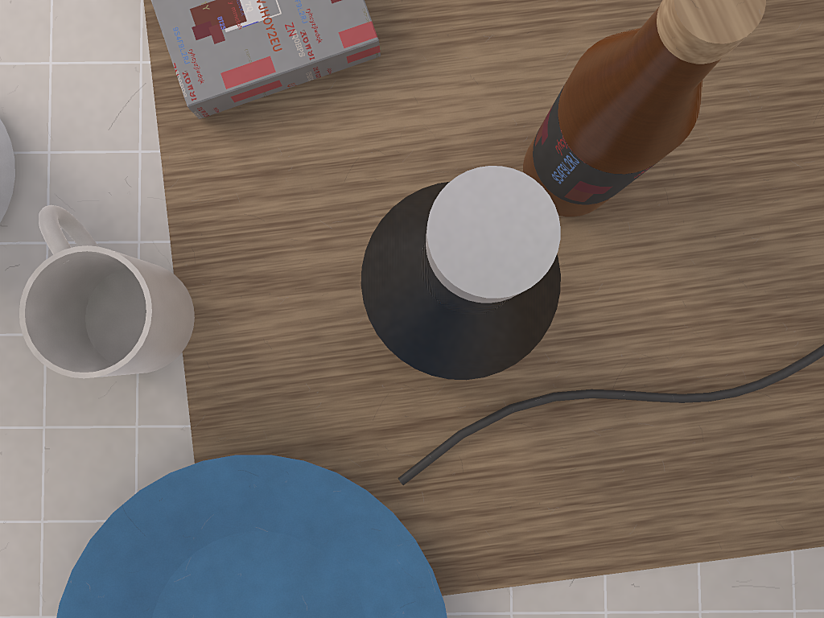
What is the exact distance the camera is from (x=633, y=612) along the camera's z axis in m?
0.457

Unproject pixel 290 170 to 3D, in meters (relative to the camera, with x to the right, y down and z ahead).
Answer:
(-0.077, -0.089, 0.471)

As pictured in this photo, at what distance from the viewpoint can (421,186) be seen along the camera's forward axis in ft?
1.544

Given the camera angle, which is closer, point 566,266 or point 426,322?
point 426,322

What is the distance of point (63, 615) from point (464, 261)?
1.289 ft

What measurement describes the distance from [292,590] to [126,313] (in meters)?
0.200

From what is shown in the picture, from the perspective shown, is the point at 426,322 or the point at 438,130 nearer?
the point at 426,322

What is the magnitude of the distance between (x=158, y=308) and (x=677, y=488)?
0.328 m

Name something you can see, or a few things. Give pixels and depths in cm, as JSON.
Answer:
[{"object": "bottle", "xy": [477, 261], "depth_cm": 16.5}]

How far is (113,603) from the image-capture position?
0.444 metres

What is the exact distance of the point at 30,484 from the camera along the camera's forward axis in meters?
0.462

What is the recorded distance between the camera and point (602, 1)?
477 mm

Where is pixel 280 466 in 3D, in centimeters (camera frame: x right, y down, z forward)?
(-7.8, 9.3, 43.8)

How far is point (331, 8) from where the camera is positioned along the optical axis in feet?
1.478

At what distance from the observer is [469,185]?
16.6cm

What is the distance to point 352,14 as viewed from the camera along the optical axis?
45.0cm

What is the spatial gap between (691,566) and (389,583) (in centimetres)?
18.8

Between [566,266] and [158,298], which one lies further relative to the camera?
[566,266]
